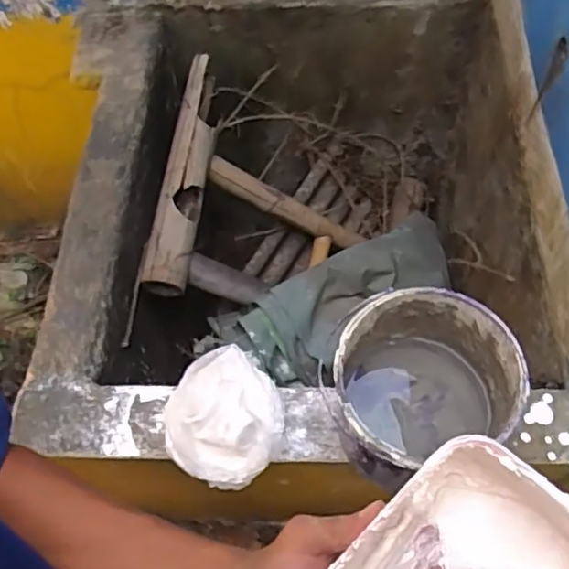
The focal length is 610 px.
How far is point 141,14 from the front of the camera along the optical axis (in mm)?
1066

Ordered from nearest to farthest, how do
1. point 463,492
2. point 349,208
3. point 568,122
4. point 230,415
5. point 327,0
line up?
point 463,492
point 230,415
point 568,122
point 327,0
point 349,208

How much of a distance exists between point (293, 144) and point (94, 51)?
1.602 ft

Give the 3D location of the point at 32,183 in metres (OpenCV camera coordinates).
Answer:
(-0.559, -0.224, 1.347)

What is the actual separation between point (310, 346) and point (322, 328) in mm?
38

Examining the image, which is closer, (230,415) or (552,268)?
(230,415)

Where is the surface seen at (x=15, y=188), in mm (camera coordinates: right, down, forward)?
(-601, -213, 1355)

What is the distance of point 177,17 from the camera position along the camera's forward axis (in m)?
1.09

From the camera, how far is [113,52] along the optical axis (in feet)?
3.40

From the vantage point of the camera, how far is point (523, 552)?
1.142 ft

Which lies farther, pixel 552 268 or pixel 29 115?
pixel 29 115

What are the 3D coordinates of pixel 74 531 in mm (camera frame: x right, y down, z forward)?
(-131, 154, 380)

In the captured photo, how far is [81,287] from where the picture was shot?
82.5 cm

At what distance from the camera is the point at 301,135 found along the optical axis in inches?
53.62

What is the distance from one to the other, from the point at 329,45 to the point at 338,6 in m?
0.09

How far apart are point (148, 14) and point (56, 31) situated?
6.36 inches

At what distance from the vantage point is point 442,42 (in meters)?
1.31

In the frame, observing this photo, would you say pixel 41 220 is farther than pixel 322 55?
Yes

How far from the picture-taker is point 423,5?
49.01 inches

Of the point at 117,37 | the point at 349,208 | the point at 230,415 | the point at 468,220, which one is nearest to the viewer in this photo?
the point at 230,415

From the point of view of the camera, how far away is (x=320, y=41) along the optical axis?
1.25 metres

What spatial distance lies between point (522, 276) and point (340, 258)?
318mm

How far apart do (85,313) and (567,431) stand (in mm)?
648
